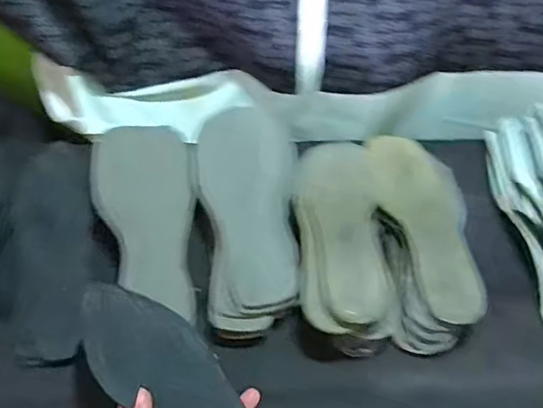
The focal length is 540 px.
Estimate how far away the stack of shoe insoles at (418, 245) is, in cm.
58.7
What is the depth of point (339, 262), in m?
0.542
